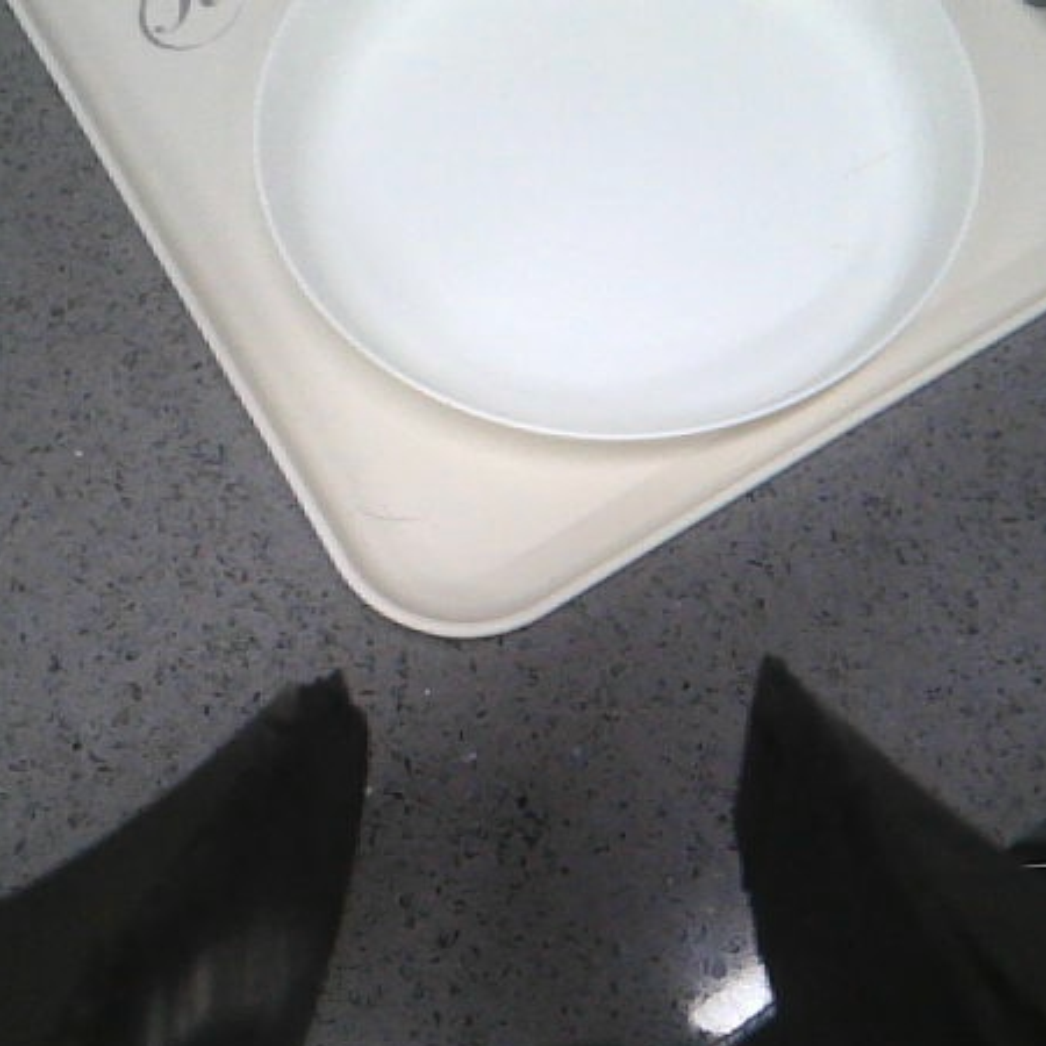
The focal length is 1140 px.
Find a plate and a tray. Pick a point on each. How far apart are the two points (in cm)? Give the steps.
Plate: at (600, 219), depth ~ 30.3 cm
Tray: at (466, 524), depth ~ 27.4 cm
Difference in the image plane ~ 8.7 cm
Depth difference = 30.3 - 27.4 = 2.9 cm
Straight-line distance = sqrt(difference in the image plane**2 + depth difference**2) = sqrt(8.7**2 + 2.9**2) = 9.2 cm
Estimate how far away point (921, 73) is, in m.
0.309
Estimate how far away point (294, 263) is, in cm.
28.1
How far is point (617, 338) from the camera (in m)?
0.290
